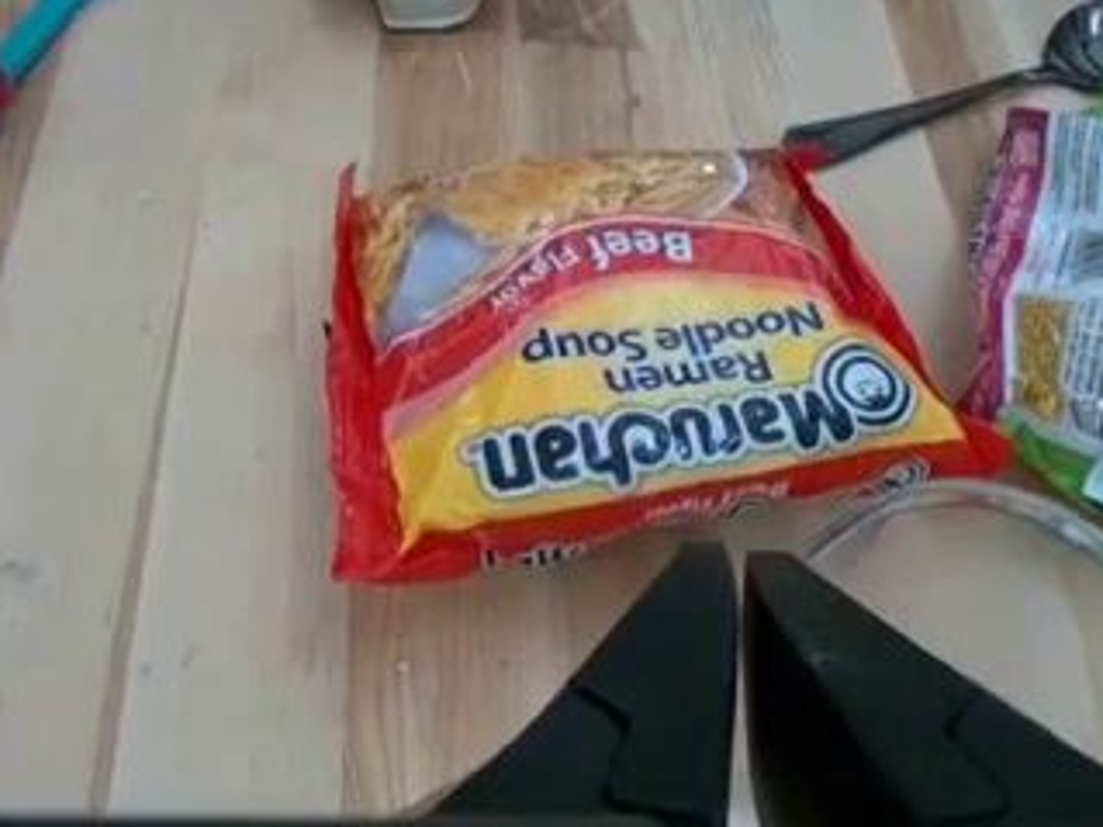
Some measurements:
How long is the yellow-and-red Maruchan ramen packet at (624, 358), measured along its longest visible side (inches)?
About 5.3 inches.

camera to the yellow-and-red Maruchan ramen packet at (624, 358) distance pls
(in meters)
I'd say 0.241 meters.

